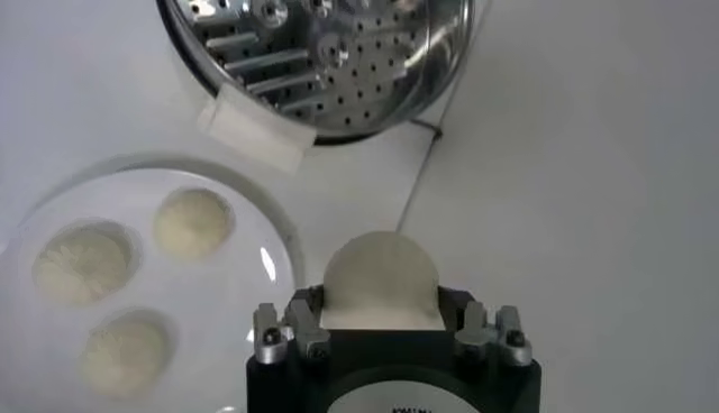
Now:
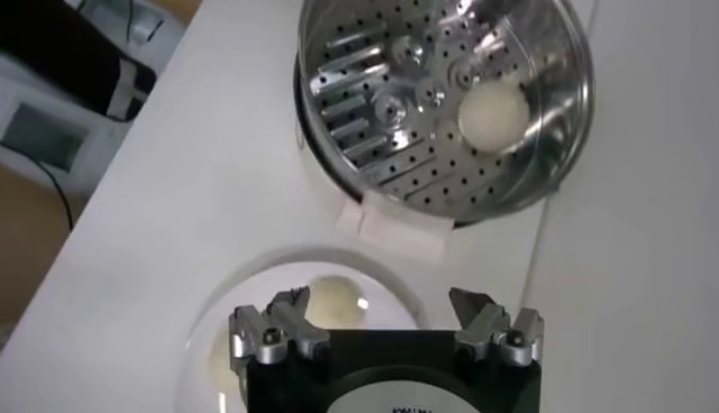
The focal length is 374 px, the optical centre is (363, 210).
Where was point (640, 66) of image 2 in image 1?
[533, 35]
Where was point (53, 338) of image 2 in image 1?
out of view
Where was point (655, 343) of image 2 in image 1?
[501, 284]
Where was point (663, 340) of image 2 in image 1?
[507, 281]
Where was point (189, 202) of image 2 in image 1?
[17, 82]
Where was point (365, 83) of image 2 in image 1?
out of view
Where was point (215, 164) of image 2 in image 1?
[57, 42]
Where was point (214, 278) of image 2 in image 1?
[49, 177]
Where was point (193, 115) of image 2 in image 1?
out of view
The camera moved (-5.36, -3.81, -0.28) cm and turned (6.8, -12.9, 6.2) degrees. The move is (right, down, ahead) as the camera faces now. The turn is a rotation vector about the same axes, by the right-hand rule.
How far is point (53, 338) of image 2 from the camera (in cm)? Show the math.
In image 1: out of view, so can't triangulate
Depth by eye ≈ 41.5 cm
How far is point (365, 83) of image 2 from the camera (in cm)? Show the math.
In image 1: out of view, so can't triangulate
Depth by eye ≈ 39.2 cm
